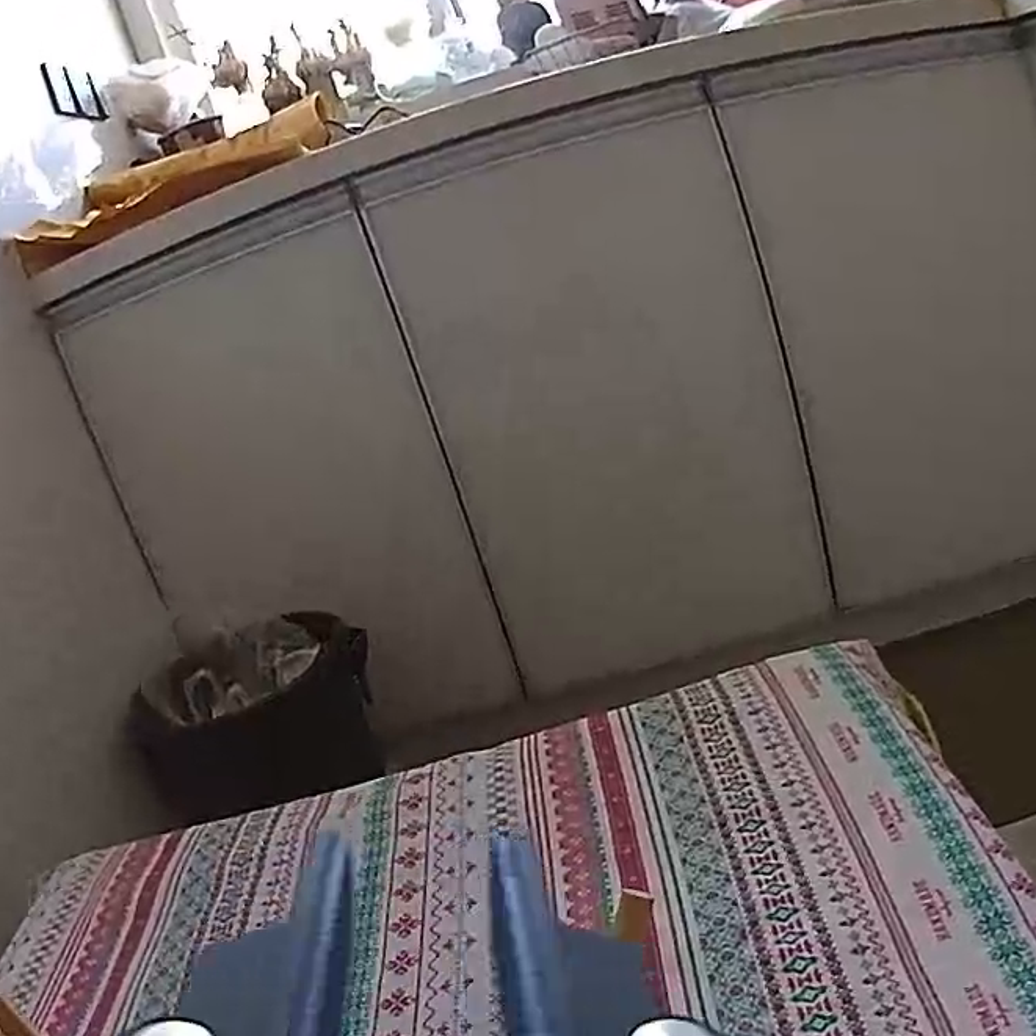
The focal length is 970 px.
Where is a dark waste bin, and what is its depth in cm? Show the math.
Pixel: (306, 737)
Edge pixels: (137, 745), (368, 686)
Size in pixels = √((368 − 137)² + (745 − 686)²) = 238 px
Physical size ≈ 25.7 cm
Depth = focal length × physical size ÷ size in pixels = 970 × 25.7 ÷ 238 = 104.7 cm
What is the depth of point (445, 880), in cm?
53.1
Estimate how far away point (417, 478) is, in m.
1.09
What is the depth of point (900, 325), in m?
0.95
